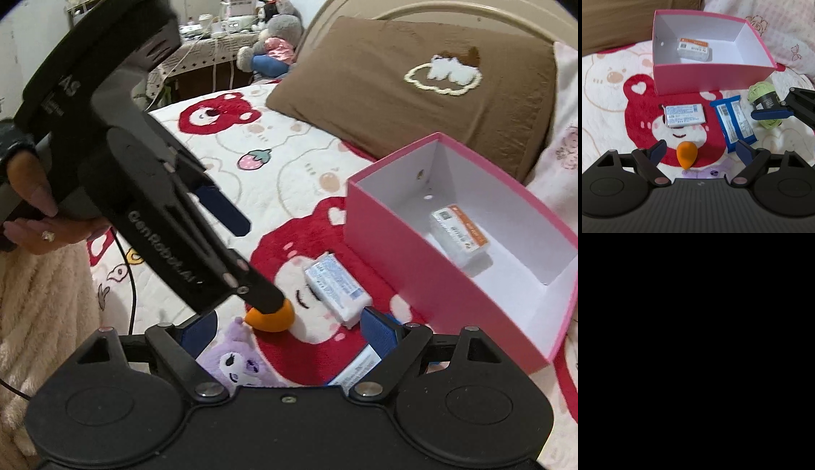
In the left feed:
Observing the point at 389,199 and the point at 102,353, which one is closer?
the point at 102,353

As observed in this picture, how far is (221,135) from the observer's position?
0.562m

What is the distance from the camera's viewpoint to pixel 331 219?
1.288 feet

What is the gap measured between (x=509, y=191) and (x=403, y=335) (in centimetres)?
33.5

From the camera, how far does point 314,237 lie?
1.205 feet

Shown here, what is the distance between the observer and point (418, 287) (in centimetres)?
26.3

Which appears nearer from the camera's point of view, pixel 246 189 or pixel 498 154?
pixel 498 154

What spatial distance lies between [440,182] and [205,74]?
3.721ft

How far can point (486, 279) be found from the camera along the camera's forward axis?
29.6 cm

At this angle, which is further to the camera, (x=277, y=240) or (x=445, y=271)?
(x=277, y=240)

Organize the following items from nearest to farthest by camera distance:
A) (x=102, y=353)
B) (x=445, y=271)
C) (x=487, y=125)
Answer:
(x=102, y=353) → (x=445, y=271) → (x=487, y=125)

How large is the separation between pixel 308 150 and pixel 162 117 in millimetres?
456

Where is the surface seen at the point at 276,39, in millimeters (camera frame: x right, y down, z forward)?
(-57, -883, 884)

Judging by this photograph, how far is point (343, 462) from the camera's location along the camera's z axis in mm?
37

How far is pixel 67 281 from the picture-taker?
0.618ft

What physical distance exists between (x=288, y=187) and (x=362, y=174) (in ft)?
0.583

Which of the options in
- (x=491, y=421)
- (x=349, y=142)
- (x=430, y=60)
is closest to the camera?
(x=491, y=421)

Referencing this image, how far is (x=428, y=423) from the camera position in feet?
0.141

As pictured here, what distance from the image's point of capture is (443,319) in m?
0.252

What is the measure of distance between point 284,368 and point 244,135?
491mm

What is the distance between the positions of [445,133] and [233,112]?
0.517 meters

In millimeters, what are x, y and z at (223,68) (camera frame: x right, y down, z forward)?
(-308, -838, 1020)

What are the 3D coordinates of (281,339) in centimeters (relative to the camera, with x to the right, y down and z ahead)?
(-1.0, 9.5, 28.1)
